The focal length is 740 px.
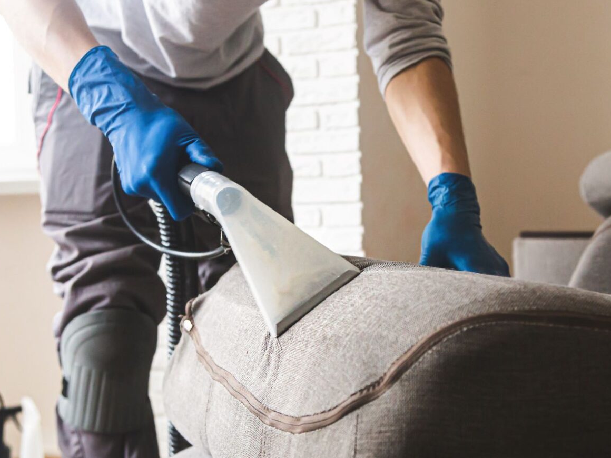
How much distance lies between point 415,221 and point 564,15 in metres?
1.56

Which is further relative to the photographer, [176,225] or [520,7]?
[520,7]

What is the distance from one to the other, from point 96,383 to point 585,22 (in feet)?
9.76

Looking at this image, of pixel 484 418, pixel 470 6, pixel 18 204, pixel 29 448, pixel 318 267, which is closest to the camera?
pixel 484 418

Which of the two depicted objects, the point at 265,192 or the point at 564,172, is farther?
the point at 564,172

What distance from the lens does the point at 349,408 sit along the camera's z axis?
401 millimetres

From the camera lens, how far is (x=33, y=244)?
2.66 meters

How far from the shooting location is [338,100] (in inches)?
93.2

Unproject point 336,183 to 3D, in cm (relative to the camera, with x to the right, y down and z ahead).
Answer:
(10, -15, 238)

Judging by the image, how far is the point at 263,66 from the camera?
1.29 metres

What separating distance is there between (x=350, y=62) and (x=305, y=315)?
1928mm

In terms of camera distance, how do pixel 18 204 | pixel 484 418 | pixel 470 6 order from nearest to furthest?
pixel 484 418
pixel 18 204
pixel 470 6

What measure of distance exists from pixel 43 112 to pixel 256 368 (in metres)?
0.81

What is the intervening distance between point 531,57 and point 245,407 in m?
3.18

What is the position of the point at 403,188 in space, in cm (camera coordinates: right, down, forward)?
(33, -14, 250)

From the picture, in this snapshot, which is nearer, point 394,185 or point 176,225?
point 176,225

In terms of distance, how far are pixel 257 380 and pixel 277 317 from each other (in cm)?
5

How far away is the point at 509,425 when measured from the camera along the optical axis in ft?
1.22

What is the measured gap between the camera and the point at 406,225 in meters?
2.39

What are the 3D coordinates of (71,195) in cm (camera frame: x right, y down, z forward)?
(-35, -5, 112)

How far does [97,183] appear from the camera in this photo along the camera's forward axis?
1103 mm

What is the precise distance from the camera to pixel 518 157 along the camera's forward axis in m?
3.38

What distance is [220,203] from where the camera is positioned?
62 centimetres
